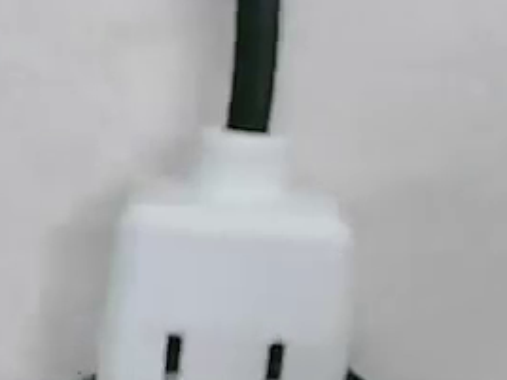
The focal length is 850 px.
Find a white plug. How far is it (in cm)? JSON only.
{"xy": [226, 329], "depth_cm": 10.9}
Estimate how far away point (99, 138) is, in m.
0.135
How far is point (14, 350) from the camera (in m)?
0.149
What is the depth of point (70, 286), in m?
0.144
